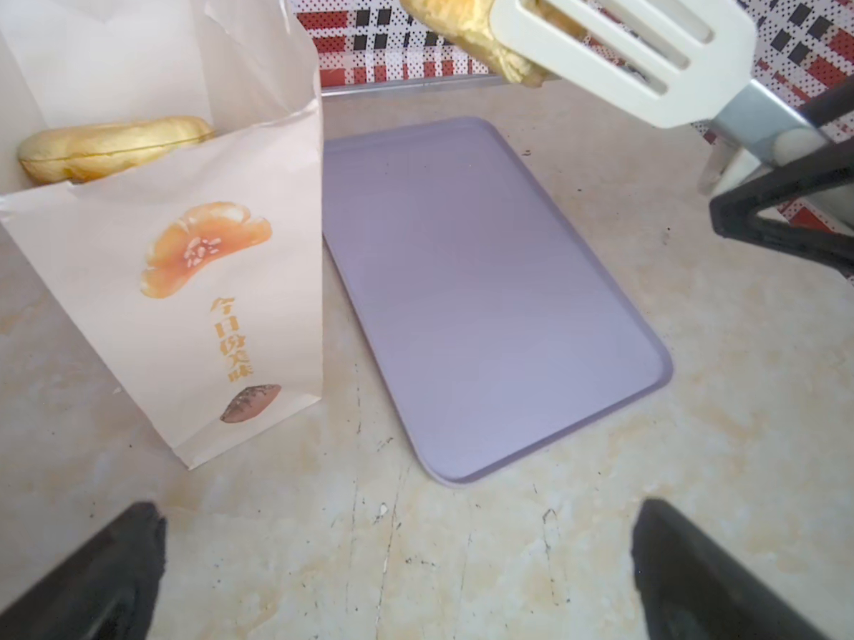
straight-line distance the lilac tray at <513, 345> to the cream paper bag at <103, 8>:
396 millimetres
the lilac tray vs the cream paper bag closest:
the cream paper bag
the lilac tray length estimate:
372 millimetres
